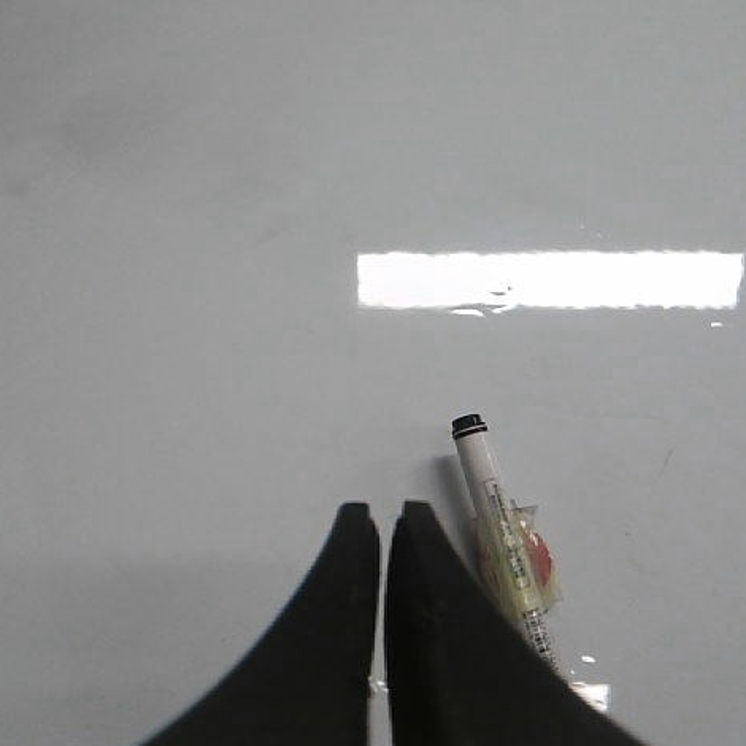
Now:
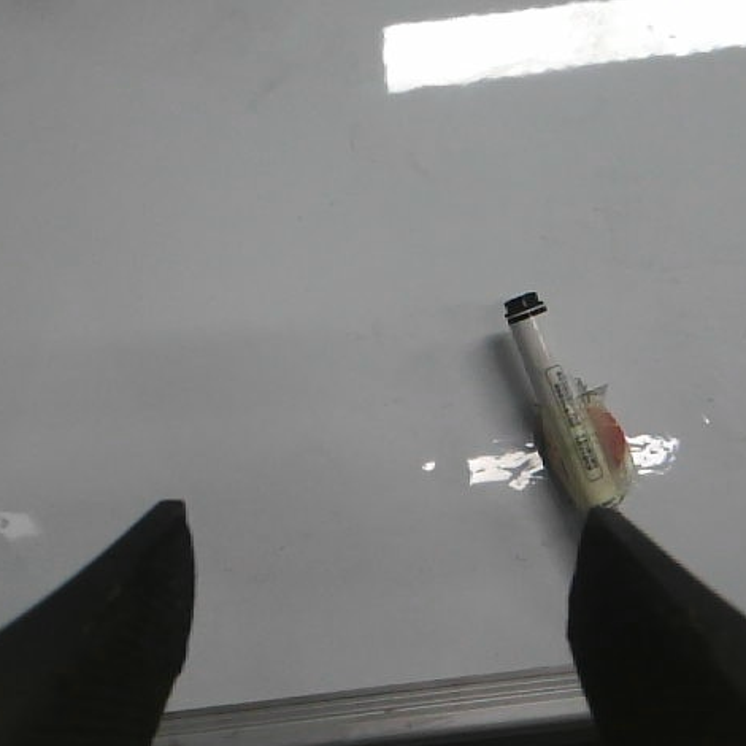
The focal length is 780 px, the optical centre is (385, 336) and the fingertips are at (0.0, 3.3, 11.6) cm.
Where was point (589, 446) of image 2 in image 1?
[518, 556]
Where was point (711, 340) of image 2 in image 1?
[628, 479]
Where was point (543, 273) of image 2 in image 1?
[486, 406]
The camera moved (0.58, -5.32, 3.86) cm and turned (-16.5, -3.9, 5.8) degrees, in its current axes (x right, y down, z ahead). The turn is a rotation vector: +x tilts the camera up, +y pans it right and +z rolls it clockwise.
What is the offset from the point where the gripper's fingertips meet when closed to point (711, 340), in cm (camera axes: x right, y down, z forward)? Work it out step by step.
Match in image 1: (628, 479)
Lens distortion: small
With the camera's turn undone = (628, 479) rotated by (16.5, 3.9, -5.8) degrees = (688, 225)
Shift in y = 225 - 340 = -115 px
Pixels from centre = 225 - 336 = -111 px
Depth = (focal length * move down - pixels from centre * move ahead) / shift = (780 * (-5.32) - (-111) * 3.86) / (-115) = (-4149.6 - (-428.46)) / (-115) = -3721.14 / (-115) = 32.4 cm
Right of the camera = (x - centre x) * depth / focal length = (711 - 385) * 32.4 / 780 = 13.5 cm
Down from the camera = (y - centre y) * depth / focal length = (340 - 336) * 32.4 / 780 = 0.2 cm
Offset = (right, down, depth) - fingertips = (13.5, 0.2, 32.4) - (0.0, 3.3, 11.6) = (13.5, -3.1, 20.8) cm
Between the fingers? no
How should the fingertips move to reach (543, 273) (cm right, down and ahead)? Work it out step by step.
Match in image 1: (486, 406)
Lens distortion: small
With the camera's turn undone = (486, 406) rotated by (16.5, 3.9, -5.8) degrees = (538, 165)
Shift in y = 165 - 273 = -108 px
Pixels from centre = 165 - 336 = -171 px
Depth = (focal length * move down - pixels from centre * move ahead) / shift = (780 * (-5.32) - (-171) * 3.86) / (-108) = (-4149.6 - (-660.06)) / (-108) = -3489.54 / (-108) = 32.3 cm
Right of the camera = (x - centre x) * depth / focal length = (543 - 385) * 32.3 / 780 = 6.5 cm
Down from the camera = (y - centre y) * depth / focal length = (273 - 336) * 32.3 / 780 = -2.6 cm
Offset = (right, down, depth) - fingertips = (6.5, -2.6, 32.3) - (0.0, 3.3, 11.6) = (6.5, -5.9, 20.7) cm
Between the fingers? no
